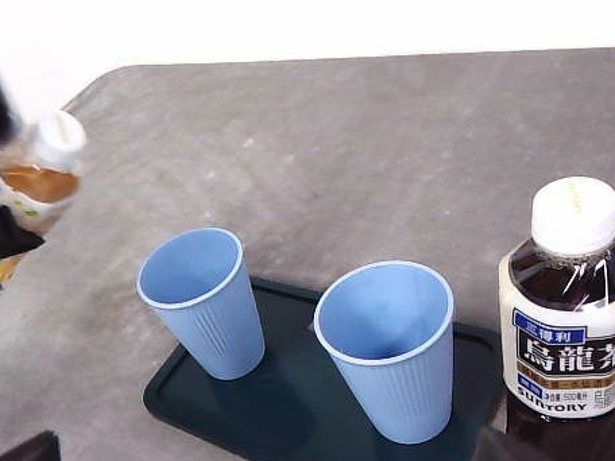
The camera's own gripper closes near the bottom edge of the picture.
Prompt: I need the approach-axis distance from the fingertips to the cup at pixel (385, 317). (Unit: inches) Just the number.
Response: 10.9

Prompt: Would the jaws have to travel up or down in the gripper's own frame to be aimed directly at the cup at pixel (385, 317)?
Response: down

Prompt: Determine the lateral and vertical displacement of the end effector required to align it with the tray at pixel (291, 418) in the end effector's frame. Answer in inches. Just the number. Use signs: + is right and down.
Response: (0.7, 6.9)

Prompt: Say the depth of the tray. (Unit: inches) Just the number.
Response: 18.0

